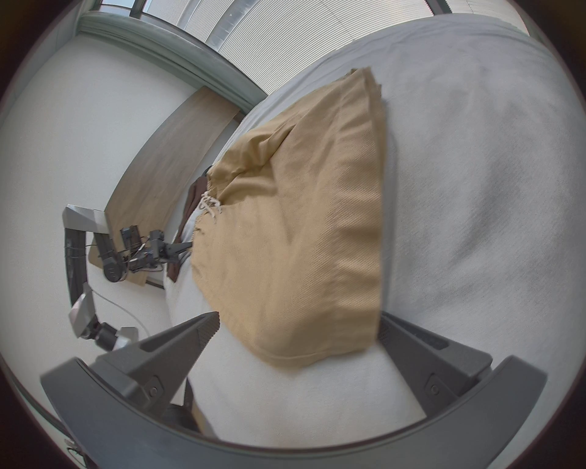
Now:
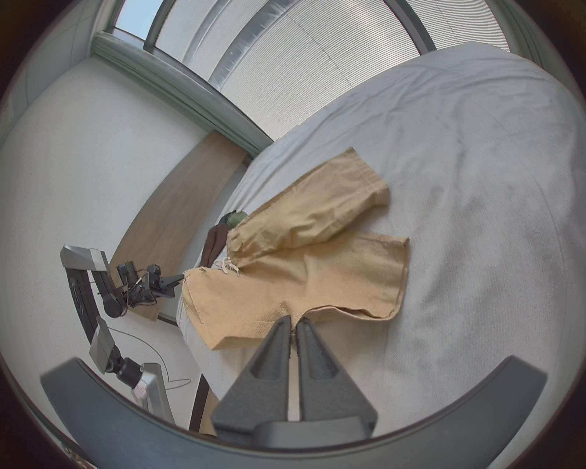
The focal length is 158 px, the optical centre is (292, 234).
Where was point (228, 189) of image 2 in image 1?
[217, 146]
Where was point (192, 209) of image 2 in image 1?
[178, 168]
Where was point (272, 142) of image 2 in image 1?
[267, 96]
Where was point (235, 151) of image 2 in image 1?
[226, 106]
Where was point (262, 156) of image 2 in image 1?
[254, 109]
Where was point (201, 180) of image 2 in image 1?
[188, 137]
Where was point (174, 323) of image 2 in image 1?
[161, 286]
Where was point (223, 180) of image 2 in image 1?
[212, 137]
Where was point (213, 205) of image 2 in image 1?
[201, 163]
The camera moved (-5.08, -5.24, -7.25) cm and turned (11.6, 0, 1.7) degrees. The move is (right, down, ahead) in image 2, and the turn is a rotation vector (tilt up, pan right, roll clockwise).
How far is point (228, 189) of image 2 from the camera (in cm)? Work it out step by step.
In image 1: (217, 146)
Lens distortion: too large to triangulate
Depth ≈ 120.2 cm
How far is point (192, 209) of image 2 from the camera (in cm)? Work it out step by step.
In image 1: (178, 168)
Lens distortion: too large to triangulate
Depth ≈ 97.2 cm
